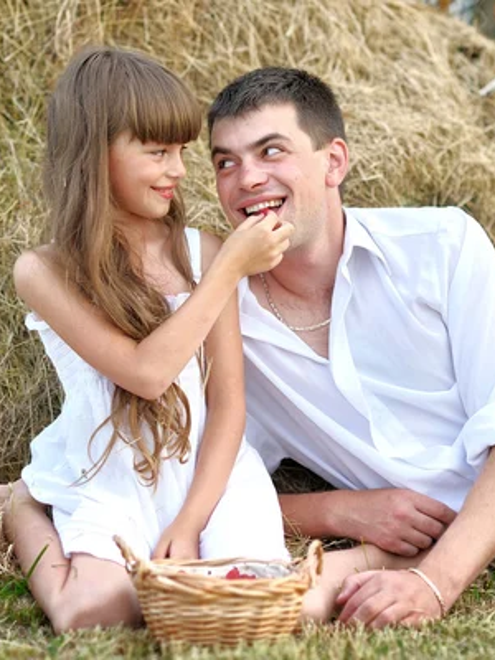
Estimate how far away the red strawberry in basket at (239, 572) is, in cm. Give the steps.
Opposite edges: (224, 576), (257, 576)
Real size ≈ 7.1 cm
Apparent size = 257 − 224 = 33 px
Focal length ≈ 1230 px
Depth = focal length × real size ÷ apparent size = 1230 × 7.1 ÷ 33 = 264.6 cm
